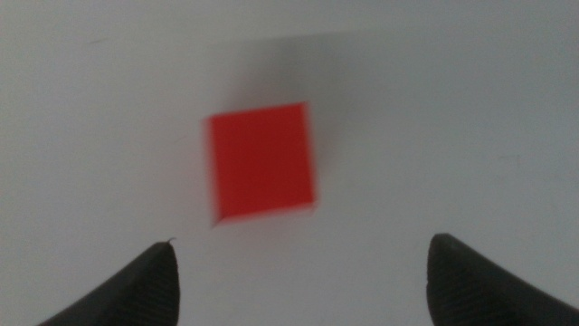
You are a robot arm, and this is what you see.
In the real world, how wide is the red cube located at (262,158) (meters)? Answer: ~0.048 m
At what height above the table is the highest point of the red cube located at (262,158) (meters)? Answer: ~0.049 m
